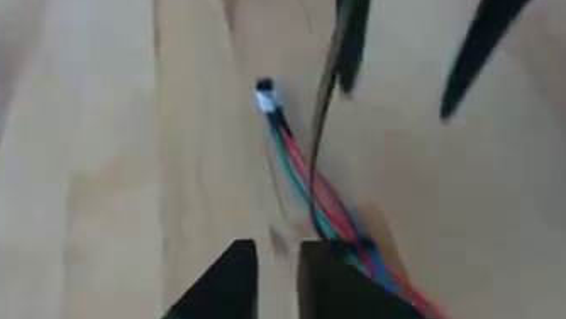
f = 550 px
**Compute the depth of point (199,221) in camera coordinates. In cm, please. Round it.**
The distance between the lens and point (199,221) is 24 cm.

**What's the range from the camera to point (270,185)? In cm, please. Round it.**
The camera is separated from point (270,185) by 25 cm.

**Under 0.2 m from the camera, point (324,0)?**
No

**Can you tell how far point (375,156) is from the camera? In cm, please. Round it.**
The camera sees point (375,156) at a depth of 25 cm.

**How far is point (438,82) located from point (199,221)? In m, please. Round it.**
The direct distance between point (438,82) and point (199,221) works out to 0.13 m.

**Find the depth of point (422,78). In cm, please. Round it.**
The z-distance from the camera to point (422,78) is 28 cm.

